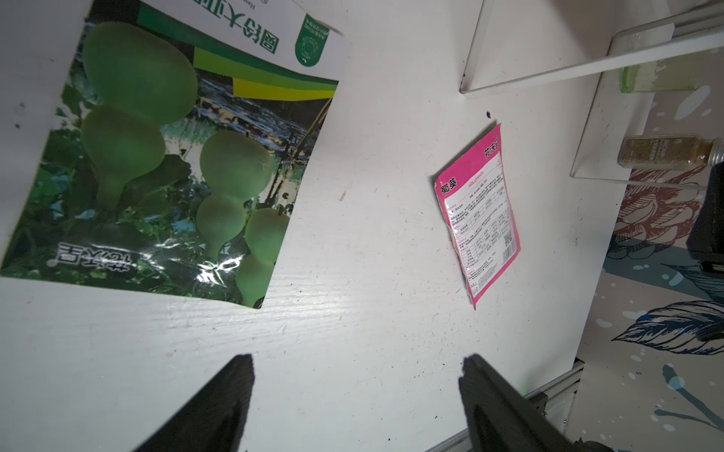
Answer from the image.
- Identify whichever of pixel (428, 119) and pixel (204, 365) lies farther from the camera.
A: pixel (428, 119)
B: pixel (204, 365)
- A
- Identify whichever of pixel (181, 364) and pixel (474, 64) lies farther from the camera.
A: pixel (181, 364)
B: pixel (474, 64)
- B
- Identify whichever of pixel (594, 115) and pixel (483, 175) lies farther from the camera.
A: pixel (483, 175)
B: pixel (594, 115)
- B
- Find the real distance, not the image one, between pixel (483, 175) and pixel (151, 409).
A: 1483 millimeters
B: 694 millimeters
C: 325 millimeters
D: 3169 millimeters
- C
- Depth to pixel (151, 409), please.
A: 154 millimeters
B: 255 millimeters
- A
